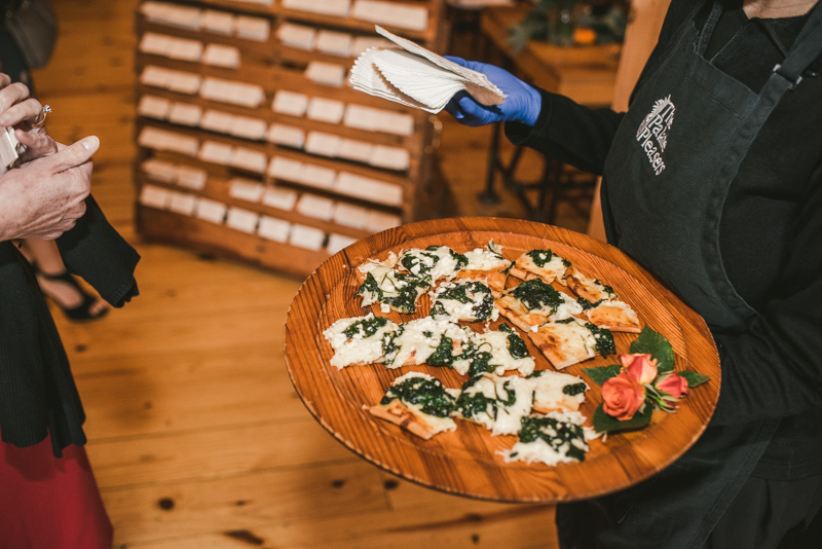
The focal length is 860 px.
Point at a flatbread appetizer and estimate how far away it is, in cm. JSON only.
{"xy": [552, 439], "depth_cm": 81.6}
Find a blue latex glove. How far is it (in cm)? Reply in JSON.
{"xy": [503, 112], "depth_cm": 111.2}
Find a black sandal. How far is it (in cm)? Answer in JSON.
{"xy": [79, 308], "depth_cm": 190.1}
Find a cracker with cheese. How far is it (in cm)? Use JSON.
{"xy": [417, 405], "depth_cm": 84.8}
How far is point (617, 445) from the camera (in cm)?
81.6
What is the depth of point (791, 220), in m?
0.833
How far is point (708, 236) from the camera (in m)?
0.876
